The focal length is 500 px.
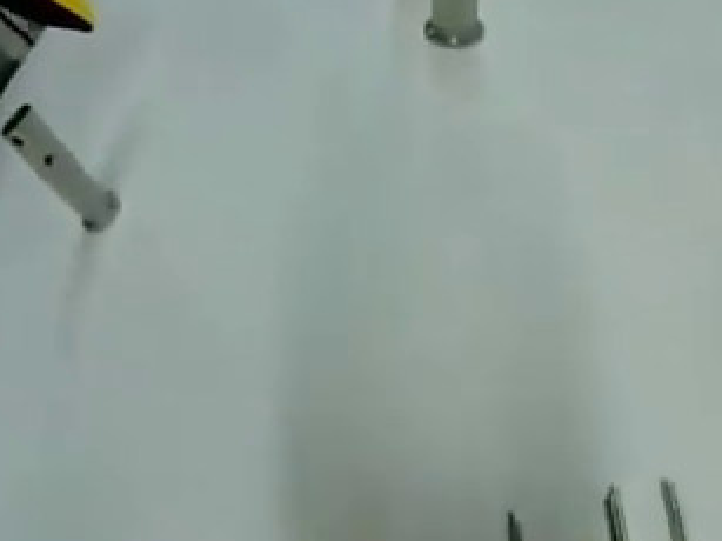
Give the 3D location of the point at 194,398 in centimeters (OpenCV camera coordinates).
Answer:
(-5.2, 3.7, 14.4)

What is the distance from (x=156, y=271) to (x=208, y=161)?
0.049m

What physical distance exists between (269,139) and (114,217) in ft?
0.228

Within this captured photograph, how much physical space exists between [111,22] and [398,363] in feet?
1.037

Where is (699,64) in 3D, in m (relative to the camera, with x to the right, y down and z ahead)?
(0.151, -0.109, 0.184)

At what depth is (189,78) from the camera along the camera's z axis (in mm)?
222

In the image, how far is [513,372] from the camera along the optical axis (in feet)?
0.429

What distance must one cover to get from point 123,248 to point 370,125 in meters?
0.103

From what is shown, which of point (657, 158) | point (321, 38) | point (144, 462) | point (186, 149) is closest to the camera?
point (144, 462)

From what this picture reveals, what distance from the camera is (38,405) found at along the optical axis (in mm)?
155

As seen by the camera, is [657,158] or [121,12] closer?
[657,158]

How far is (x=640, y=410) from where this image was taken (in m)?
0.119

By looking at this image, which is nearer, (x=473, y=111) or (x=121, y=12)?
(x=473, y=111)

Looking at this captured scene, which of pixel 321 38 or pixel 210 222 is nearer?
pixel 210 222

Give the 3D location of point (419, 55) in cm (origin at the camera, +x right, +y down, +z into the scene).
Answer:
(2.1, -9.4, 20.1)

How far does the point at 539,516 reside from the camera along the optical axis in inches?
4.37

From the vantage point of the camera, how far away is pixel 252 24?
0.236 metres

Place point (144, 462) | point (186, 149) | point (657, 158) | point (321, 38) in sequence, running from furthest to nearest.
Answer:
point (321, 38) > point (186, 149) > point (657, 158) > point (144, 462)

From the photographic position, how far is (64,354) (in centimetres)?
16.2

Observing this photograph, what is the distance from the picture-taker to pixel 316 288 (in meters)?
0.154

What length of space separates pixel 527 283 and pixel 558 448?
1.96 inches

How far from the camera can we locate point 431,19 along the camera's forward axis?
0.201m

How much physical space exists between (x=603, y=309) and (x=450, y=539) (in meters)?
0.080
